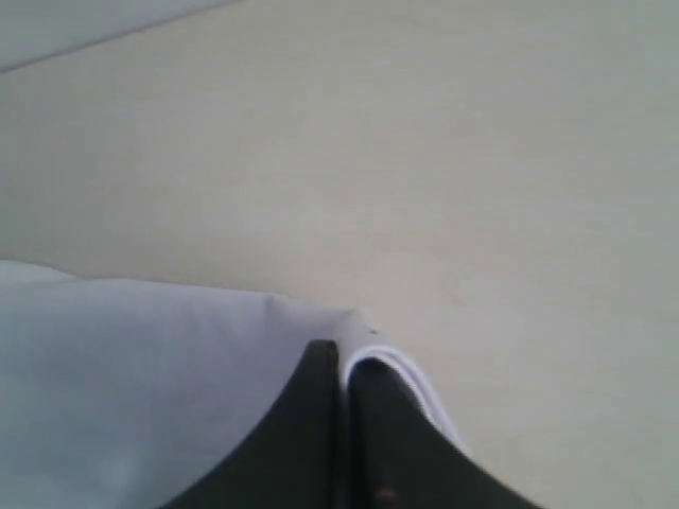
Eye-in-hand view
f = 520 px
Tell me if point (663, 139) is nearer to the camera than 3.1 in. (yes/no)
No.
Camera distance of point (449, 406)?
7.3 in or so.
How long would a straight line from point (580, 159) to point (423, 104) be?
Looks like 2.6 in.
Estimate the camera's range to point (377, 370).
About 3.9 in from the camera.
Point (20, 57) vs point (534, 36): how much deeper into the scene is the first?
My estimate is 6.8 in.
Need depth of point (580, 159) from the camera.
7.2 in or so.
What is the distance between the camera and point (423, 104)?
Looks like 8.6 in.
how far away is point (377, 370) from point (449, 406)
It comes to 3.9 in.
